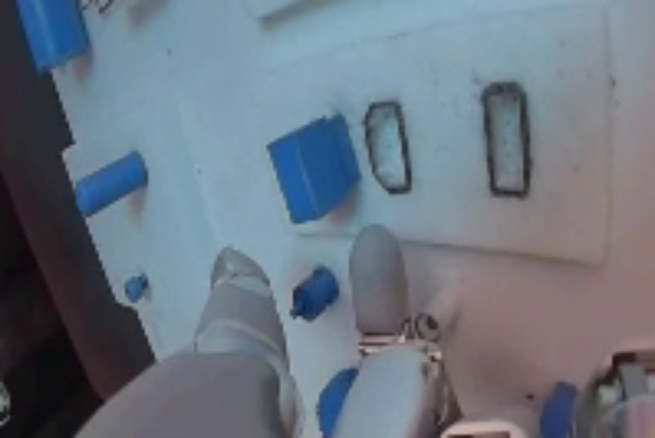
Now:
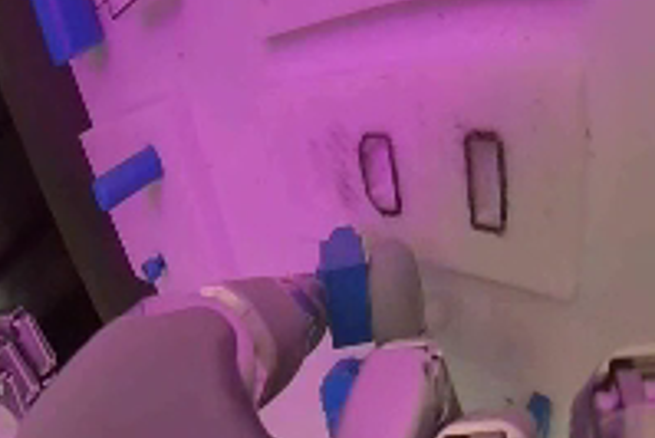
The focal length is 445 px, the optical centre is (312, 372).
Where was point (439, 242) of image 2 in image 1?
[455, 215]
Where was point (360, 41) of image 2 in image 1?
[365, 7]
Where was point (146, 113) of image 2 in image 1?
[131, 117]
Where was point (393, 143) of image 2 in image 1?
[402, 111]
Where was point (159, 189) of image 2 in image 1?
[143, 197]
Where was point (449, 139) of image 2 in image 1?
[465, 98]
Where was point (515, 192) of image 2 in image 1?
[539, 148]
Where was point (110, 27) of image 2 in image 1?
[96, 28]
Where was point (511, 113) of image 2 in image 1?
[534, 61]
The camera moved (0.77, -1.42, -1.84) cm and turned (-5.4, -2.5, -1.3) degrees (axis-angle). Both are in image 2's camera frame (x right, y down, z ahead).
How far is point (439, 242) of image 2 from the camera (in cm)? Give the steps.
In image 1: (455, 215)
Lens distortion: too large to triangulate
Depth by eye ≈ 14.0 cm
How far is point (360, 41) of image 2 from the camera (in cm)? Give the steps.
In image 1: (365, 7)
Lens distortion: too large to triangulate
Depth by eye ≈ 12.5 cm
